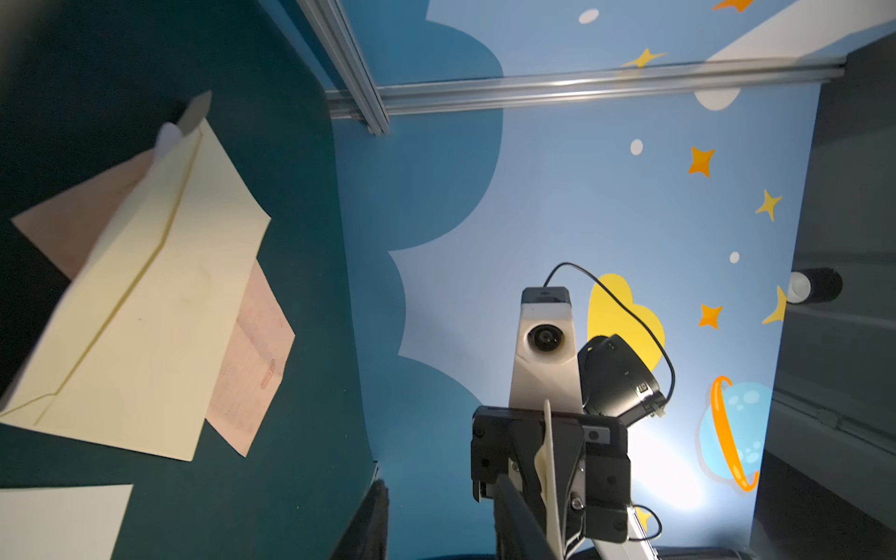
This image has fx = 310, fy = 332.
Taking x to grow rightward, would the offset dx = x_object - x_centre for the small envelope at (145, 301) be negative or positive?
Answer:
Negative.
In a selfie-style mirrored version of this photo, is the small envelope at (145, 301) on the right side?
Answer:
Yes.
